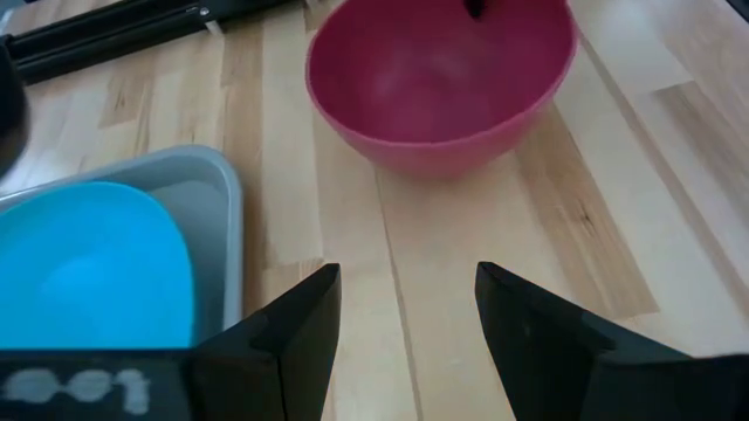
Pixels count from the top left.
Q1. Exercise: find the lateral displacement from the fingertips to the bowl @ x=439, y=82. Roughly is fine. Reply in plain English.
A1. The arm's lateral step to align the jaws with the bowl @ x=439, y=82 is 4 cm right.

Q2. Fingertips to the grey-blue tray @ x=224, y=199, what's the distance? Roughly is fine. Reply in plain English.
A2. Distance from the fingertips to the grey-blue tray @ x=224, y=199: 22 cm.

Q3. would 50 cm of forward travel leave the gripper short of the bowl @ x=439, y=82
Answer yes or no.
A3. no

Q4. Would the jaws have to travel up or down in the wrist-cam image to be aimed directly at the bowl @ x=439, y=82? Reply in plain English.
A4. Aiming the end effector at the bowl @ x=439, y=82 requires, in the camera image, a move up.

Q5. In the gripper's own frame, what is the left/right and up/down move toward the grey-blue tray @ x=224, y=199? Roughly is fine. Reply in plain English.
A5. To line the gripper up with the grey-blue tray @ x=224, y=199 in its own frame, it should move 13 cm left and 3 cm down.

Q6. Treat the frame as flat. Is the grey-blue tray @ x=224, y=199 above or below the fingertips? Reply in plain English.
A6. In the frame, the grey-blue tray @ x=224, y=199 is above the fingertips.

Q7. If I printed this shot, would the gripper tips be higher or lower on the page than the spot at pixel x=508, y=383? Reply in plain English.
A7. The gripper tips are higher in the shot.

